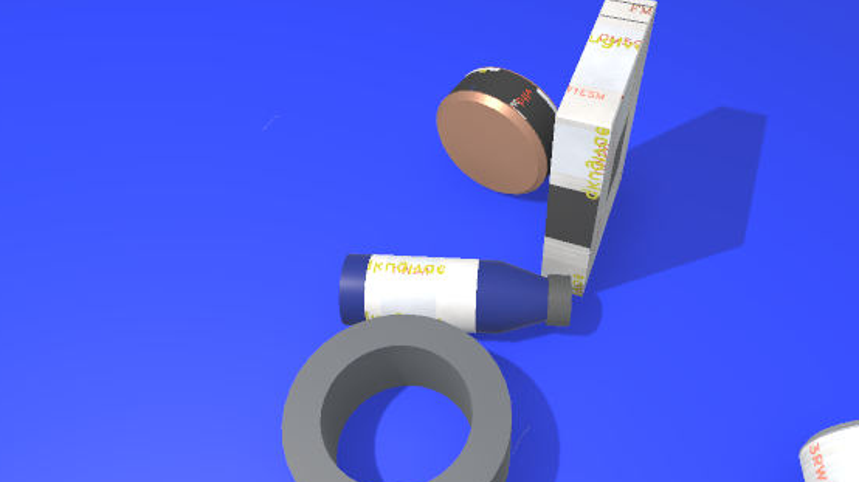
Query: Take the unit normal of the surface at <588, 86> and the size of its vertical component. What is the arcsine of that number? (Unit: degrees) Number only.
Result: 90
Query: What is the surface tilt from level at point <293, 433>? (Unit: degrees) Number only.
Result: 0
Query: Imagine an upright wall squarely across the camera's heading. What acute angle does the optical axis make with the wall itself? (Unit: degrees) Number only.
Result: 37
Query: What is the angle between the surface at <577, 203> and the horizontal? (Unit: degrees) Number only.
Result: 90
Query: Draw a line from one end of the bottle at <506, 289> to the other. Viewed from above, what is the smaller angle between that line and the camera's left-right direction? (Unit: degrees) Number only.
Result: 6
